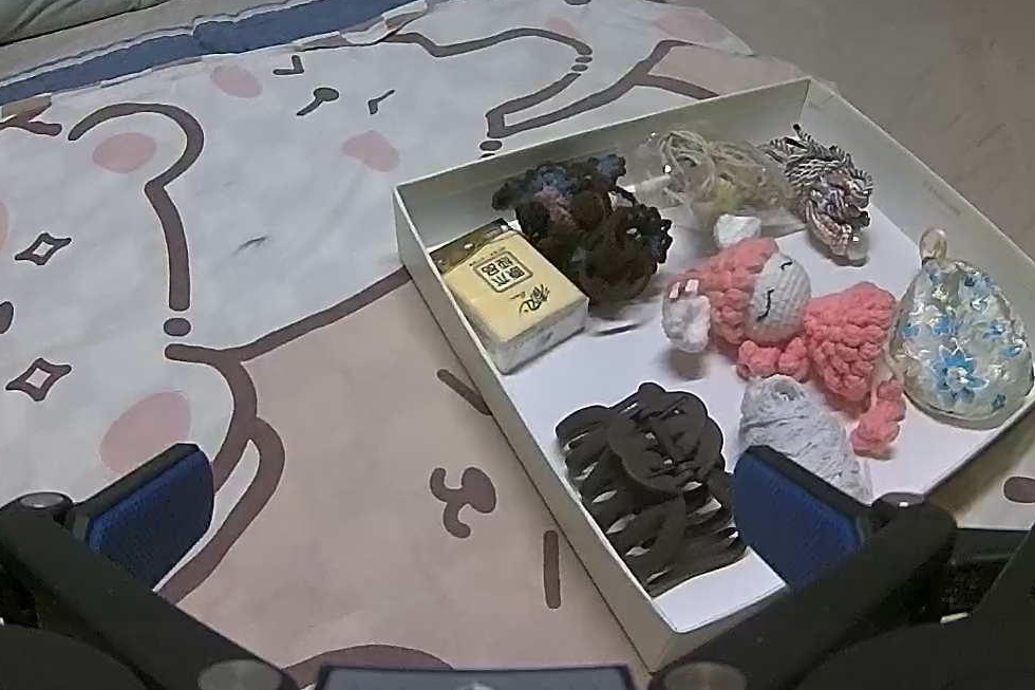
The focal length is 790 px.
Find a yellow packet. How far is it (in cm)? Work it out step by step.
Pixel: (512, 291)
Opposite edges: (476, 231), (550, 348)
Apparent span = sqrt((550 - 476)^2 + (348 - 231)^2) = 138 px
True span: about 7.4 cm
Distance from the camera = focal length * true span / apparent span = 790 * 7.4 / 138 = 42.4 cm
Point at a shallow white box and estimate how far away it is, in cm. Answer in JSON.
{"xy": [993, 238], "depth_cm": 40.3}
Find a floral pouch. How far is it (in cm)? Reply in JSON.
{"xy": [966, 343], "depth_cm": 36.9}
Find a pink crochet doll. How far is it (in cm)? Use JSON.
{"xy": [803, 317], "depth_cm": 37.1}
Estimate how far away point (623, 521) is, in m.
0.31
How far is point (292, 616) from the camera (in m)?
0.29
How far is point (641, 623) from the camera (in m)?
0.28
